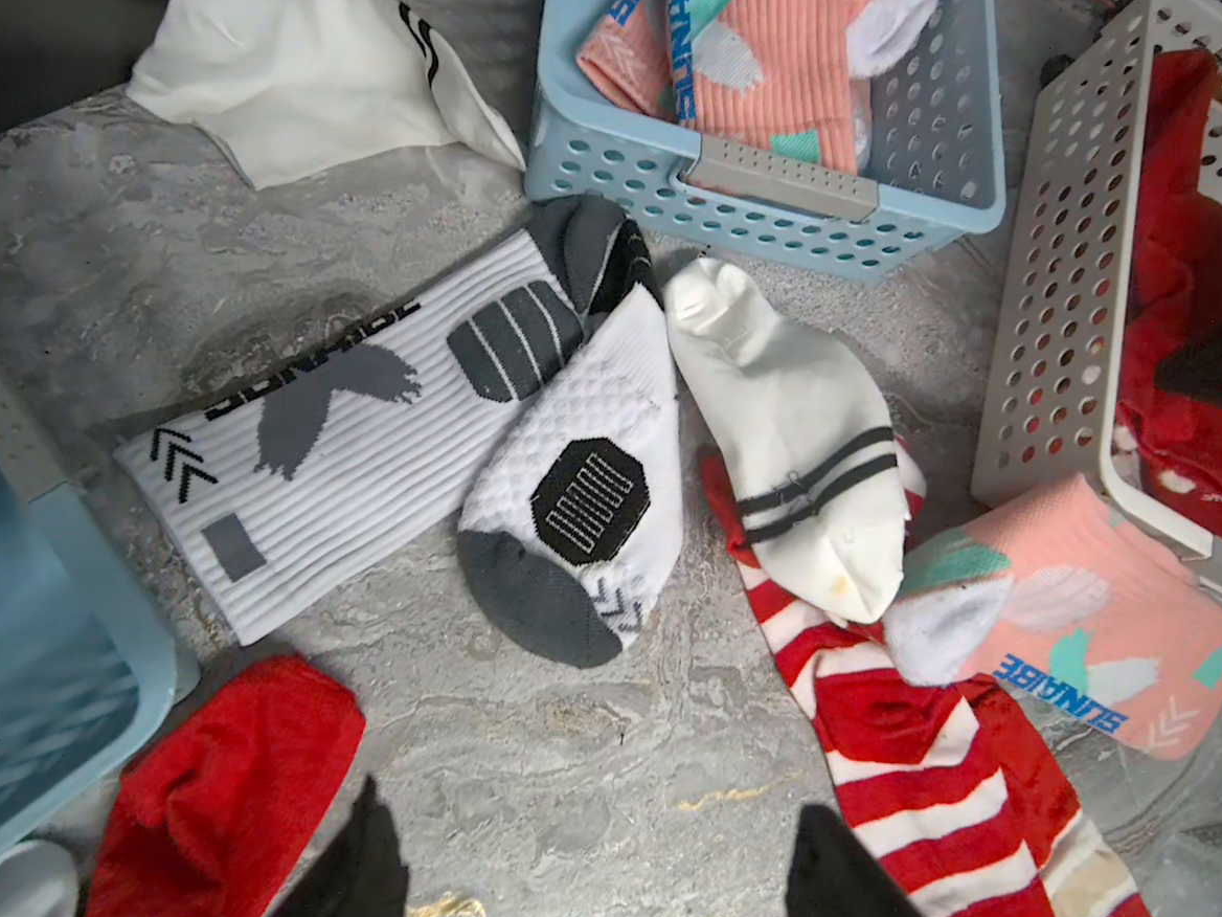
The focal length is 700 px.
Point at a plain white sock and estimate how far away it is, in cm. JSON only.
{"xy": [303, 73], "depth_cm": 30.7}
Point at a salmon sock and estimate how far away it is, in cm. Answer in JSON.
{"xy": [1087, 642], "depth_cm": 31.8}
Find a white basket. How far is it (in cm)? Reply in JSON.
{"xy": [1057, 293], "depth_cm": 35.9}
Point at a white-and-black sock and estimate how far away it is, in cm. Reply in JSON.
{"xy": [372, 443], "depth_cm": 29.0}
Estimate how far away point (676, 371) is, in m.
0.34
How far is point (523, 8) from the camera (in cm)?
35.5
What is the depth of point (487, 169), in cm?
33.5
